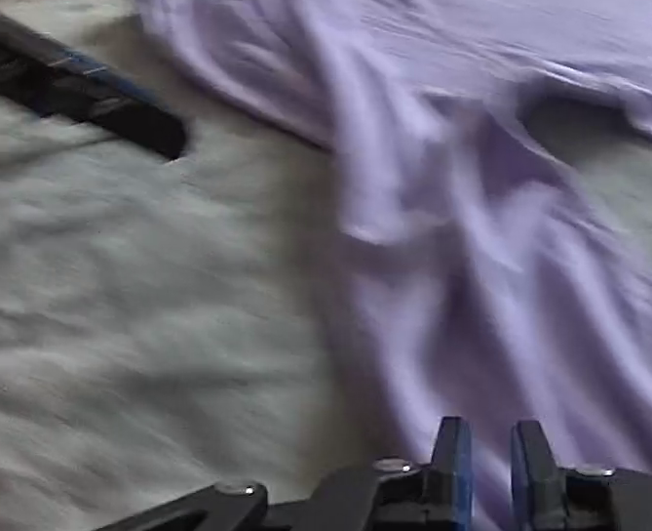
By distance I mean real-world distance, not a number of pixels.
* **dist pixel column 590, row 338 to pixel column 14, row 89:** 20 cm
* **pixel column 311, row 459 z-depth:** 19 cm
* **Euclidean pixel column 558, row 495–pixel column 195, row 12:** 34 cm
